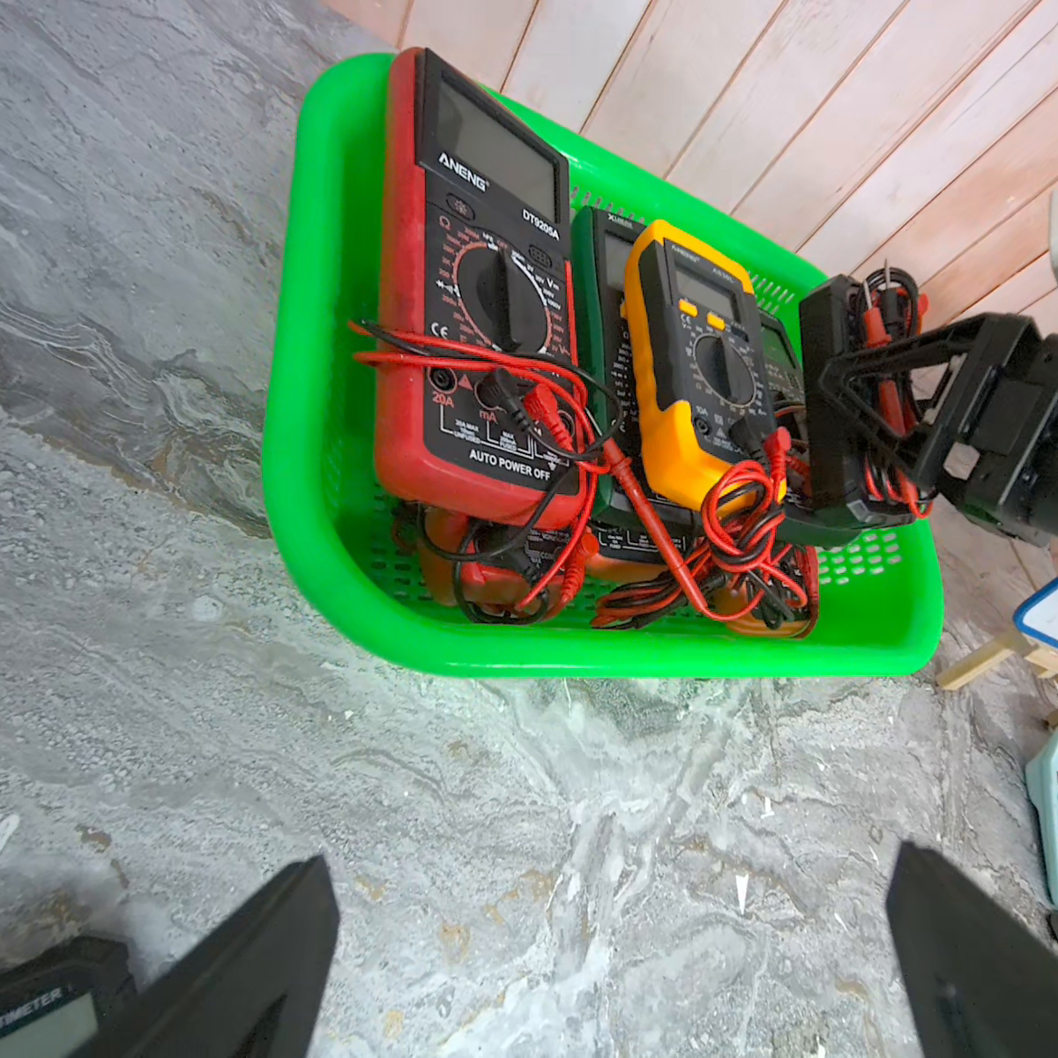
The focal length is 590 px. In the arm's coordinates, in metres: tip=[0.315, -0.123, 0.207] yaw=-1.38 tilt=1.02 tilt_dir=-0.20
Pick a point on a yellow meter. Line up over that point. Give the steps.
Yellow meter: at (696, 366)
Where the gripper would land: (364, 852)
Offset right in the picture ≈ 0.082 m
Offset up in the picture ≈ 0.179 m
Picture right, in the arm's axes = (cos(yaw), sin(yaw)) = (cos(-1.38), sin(-1.38)) = (0.190, -0.982)
Picture up, in the arm's axes = (-sin(yaw), cos(yaw)) = (0.982, 0.190)
Move = offset right * picture right + offset up * picture up = 0.082 * (0.190, -0.982) + 0.179 * (0.982, 0.190) = (0.191, -0.047) m
Target = tip + move = (0.315, -0.123) + (0.191, -0.047) = (0.506, -0.170) m
Length of the move = sqrt(0.191^2 + (-0.047)^2) = 0.197 m
Already lined up (within 0.02 m)? 0.197 >= 0.02, so no
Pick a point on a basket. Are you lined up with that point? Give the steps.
Basket: at (293, 366)
Where the gripper would land: (364, 852)
Offset right in the picture ≈ -0.064 m
Offset up in the picture ≈ 0.137 m
Picture right, in the arm's axes = (cos(yaw), sin(yaw)) = (cos(-1.38), sin(-1.38)) = (0.190, -0.982)
Picture up, in the arm's axes = (-sin(yaw), cos(yaw)) = (0.982, 0.190)
Move = offset right * picture right + offset up * picture up = -0.064 * (0.190, -0.982) + 0.137 * (0.982, 0.190) = (0.122, 0.089) m
Target = tip + move = (0.315, -0.123) + (0.122, 0.089) = (0.437, -0.034) m
Length of the move = sqrt(0.122^2 + 0.089^2) = 0.151 m
Lined up (within 0.02 m)? 0.151 >= 0.02, so no
